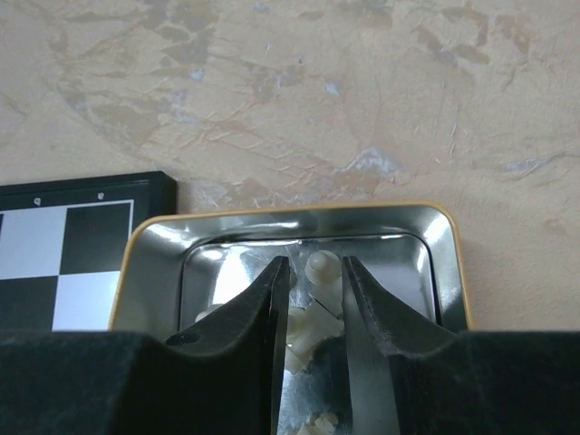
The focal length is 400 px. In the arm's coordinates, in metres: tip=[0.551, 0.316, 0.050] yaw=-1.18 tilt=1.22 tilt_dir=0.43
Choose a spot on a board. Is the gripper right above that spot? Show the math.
Board: at (27, 240)
Spot straight below the gripper: (319, 272)
Error right in the picture: about -0.135 m
Error up in the picture: about 0.017 m
Picture right, in the arm's axes = (cos(yaw), sin(yaw)) = (cos(-1.18), sin(-1.18)) = (0.381, -0.925)
Picture up, in the arm's axes = (-sin(yaw), cos(yaw)) = (0.925, 0.381)
Move = error right * picture right + error up * picture up = -0.135 * (0.381, -0.925) + 0.017 * (0.925, 0.381) = (-0.036, 0.131) m
Goal = tip + move = (0.551, 0.316) + (-0.036, 0.131) = (0.515, 0.447) m
Distance to move = sqrt((-0.036)^2 + 0.131^2) = 0.136 m
Lined up (within 0.02 m)? 0.136 >= 0.02, so no
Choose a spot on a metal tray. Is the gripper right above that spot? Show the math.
Metal tray: at (198, 256)
Spot straight below the gripper: (319, 272)
Error right in the picture: about -0.057 m
Error up in the picture: about 0.011 m
Picture right, in the arm's axes = (cos(yaw), sin(yaw)) = (cos(-1.18), sin(-1.18)) = (0.381, -0.925)
Picture up, in the arm's axes = (-sin(yaw), cos(yaw)) = (0.925, 0.381)
Move = error right * picture right + error up * picture up = -0.057 * (0.381, -0.925) + 0.011 * (0.925, 0.381) = (-0.012, 0.057) m
Goal = tip + move = (0.551, 0.316) + (-0.012, 0.057) = (0.539, 0.373) m
Distance to move = sqrt((-0.012)^2 + 0.057^2) = 0.058 m
Lined up (within 0.02 m)? 0.058 >= 0.02, so no
